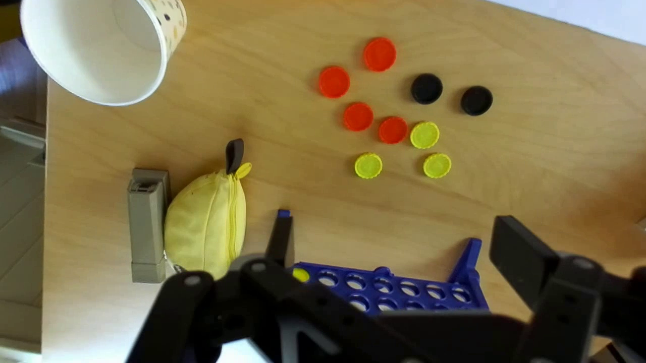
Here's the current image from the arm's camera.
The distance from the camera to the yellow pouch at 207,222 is 41.6 cm.
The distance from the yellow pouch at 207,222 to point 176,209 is 3.8 cm.
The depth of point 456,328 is 9.1 cm.
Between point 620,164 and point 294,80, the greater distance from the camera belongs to point 620,164.
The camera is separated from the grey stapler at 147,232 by 42.0 cm.
